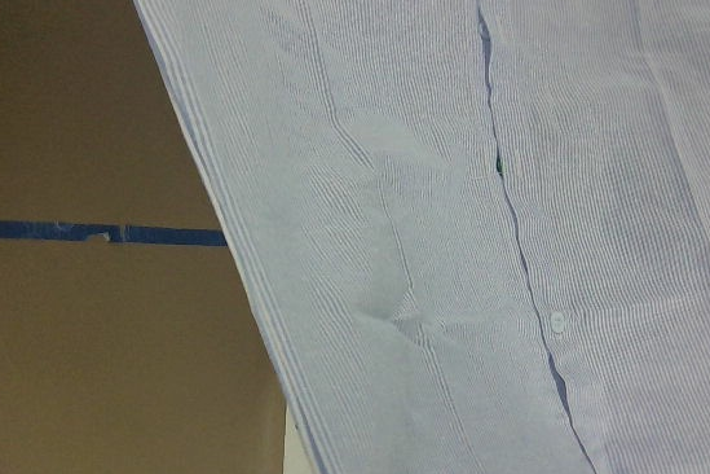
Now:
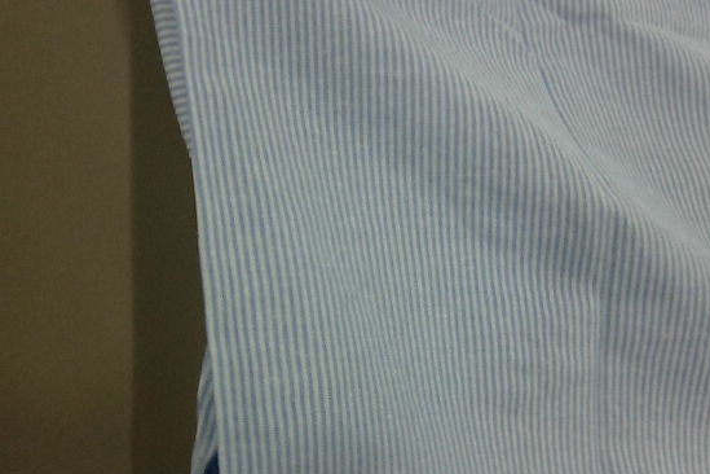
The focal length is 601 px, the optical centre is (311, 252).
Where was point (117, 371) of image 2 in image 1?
out of view
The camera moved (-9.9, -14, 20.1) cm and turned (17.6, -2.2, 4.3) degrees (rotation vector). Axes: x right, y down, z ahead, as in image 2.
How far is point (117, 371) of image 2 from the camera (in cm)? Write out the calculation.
In image 1: out of view, so can't triangulate
Estimated depth ≈ 16.4 cm
